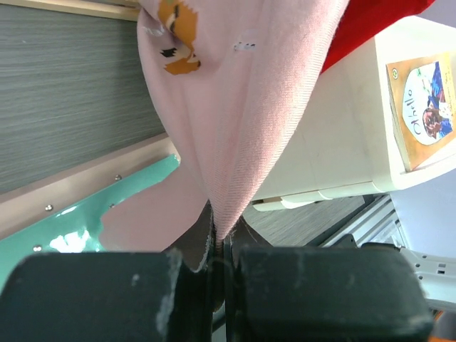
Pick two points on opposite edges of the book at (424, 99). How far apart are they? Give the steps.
Physical size ≈ 13.1 cm
Edges: (420, 57), (431, 155)
Size in pixels = √((431 - 420)² + (155 - 57)²) = 99 px
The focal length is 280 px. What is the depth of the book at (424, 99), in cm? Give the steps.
Distance from the camera = focal length · physical size / size in pixels = 280 · 13.1 / 99 = 37.1 cm
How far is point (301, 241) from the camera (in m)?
0.549
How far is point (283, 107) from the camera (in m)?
0.105
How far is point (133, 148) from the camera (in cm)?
39.5
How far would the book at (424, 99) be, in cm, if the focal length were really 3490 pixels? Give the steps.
Distance from the camera = focal length · physical size / size in pixels = 3490 · 13.1 / 99 = 461.8 cm
